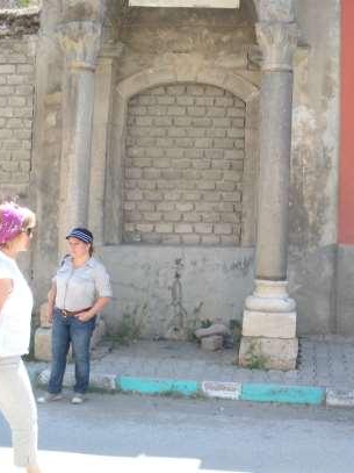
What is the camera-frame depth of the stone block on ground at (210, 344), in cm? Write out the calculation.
Opposite edges: (199, 342), (223, 342)
Physical span parallel to the image plane ≈ 29.3 cm
Span in pixels = 223 - 199 = 24 px
Focal length ≈ 690 px
Distance = focal length × physical span / span in pixels = 690 × 29.3 / 24 = 842.4 cm
